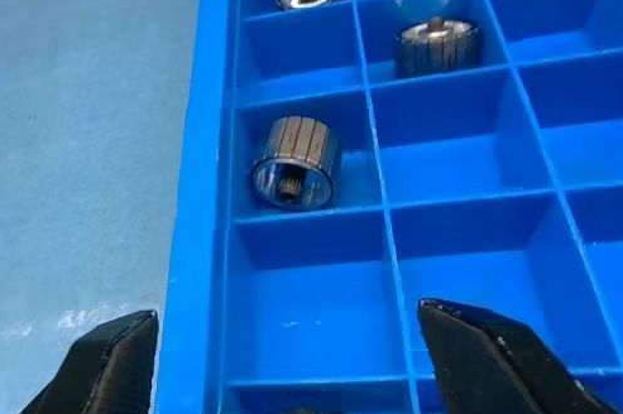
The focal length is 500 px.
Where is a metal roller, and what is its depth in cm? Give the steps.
Pixel: (440, 44)
Opposite edges: (395, 51), (480, 38)
Size in pixels = sqrt((480 - 395)**2 + (51 - 38)**2) = 86 px
Actual size ~ 3.3 cm
Depth = focal length * actual size / size in pixels = 500 * 3.3 / 86 = 19.2 cm
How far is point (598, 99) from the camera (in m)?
0.191
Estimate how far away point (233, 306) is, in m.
0.161
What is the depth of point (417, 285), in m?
0.181
